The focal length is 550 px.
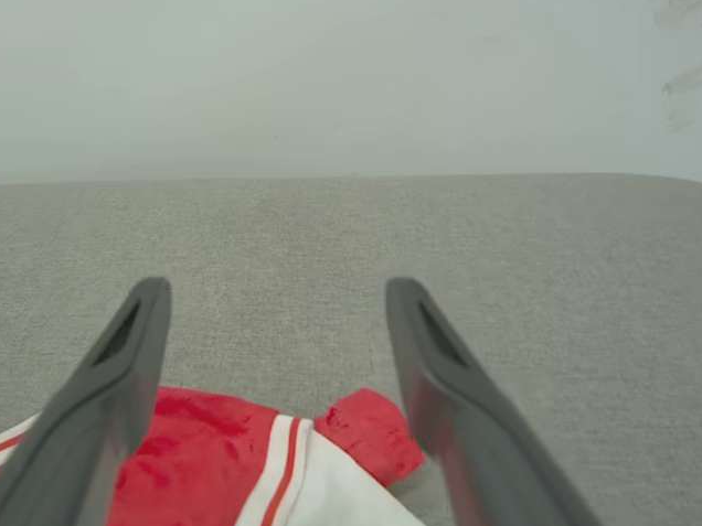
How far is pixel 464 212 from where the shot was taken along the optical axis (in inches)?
16.83

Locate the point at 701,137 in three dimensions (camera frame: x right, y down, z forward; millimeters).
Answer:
(386, -140, 651)

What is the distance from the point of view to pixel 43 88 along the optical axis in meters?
0.591

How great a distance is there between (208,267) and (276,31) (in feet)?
1.072

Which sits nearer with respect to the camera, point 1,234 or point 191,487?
point 191,487

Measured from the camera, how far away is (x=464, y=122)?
2.080ft

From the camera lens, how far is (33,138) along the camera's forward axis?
62.7cm

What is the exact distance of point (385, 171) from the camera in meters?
0.668

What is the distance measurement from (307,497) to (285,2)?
1.646 ft

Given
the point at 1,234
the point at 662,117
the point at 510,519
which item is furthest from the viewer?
the point at 662,117

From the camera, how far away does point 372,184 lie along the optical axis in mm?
476

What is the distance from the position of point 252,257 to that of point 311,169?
311mm

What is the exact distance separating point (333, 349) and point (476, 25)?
0.423 m

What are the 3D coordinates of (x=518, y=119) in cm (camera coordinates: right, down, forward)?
(18.4, -16.1, 63.4)

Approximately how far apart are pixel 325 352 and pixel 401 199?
0.186m

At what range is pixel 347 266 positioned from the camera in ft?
1.183

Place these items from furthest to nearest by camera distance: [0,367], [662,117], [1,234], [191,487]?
[662,117], [1,234], [0,367], [191,487]

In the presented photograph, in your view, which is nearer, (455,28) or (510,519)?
(510,519)

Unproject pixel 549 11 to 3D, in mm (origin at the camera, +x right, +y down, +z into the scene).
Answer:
(197, -253, 569)

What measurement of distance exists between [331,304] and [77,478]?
265mm

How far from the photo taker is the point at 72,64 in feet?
1.896

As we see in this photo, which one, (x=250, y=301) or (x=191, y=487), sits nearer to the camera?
(x=191, y=487)

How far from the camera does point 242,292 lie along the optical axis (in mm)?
336
